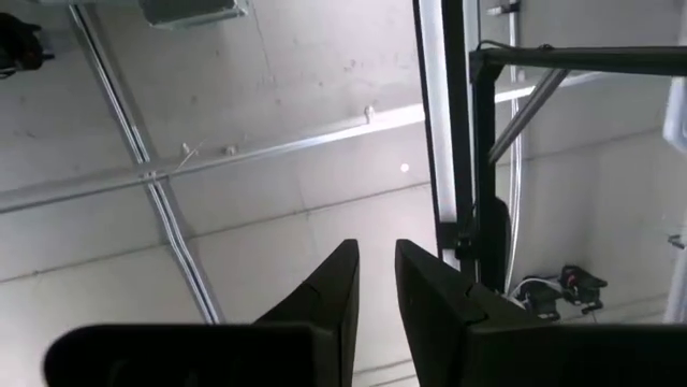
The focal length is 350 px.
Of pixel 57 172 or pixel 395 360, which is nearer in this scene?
pixel 57 172

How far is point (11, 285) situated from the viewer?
127.5cm

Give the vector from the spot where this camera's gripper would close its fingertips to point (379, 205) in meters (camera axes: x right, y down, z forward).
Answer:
(0.112, 0.012, 1.176)

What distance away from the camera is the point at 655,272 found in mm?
1568

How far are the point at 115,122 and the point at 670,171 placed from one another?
82.47 inches

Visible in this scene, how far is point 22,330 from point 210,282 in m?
0.757

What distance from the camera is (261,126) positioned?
45.39 inches

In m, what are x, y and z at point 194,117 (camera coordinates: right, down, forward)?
(-0.495, -0.260, 1.130)

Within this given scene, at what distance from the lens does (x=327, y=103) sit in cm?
114.1

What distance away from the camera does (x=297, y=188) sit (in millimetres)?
1243

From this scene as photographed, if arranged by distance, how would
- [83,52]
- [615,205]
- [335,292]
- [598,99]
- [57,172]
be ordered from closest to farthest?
[335,292] < [83,52] < [57,172] < [598,99] < [615,205]

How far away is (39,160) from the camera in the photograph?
1145mm

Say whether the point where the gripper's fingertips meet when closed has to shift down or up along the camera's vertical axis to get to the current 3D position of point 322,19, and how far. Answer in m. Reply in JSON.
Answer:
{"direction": "up", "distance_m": 0.560}

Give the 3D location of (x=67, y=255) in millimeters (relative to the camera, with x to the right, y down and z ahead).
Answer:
(-1022, 211, 1257)

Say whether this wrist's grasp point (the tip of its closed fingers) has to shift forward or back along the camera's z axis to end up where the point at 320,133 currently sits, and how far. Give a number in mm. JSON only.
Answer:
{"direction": "forward", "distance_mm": 1062}

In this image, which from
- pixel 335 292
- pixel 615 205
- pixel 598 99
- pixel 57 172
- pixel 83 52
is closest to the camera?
pixel 335 292

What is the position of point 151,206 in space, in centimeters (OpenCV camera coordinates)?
(-68.8, 3.3, 122.2)

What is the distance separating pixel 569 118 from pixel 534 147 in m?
0.162

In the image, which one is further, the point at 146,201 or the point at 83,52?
the point at 146,201

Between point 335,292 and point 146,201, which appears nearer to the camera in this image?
point 335,292

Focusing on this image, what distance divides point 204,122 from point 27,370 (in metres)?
1.282

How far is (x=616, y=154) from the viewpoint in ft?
4.480

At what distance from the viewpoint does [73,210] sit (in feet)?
3.963

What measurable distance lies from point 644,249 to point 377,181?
1276 millimetres

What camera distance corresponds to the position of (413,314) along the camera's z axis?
0.086m

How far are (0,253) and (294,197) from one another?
3.506 feet

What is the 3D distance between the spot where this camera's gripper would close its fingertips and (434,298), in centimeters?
3.8
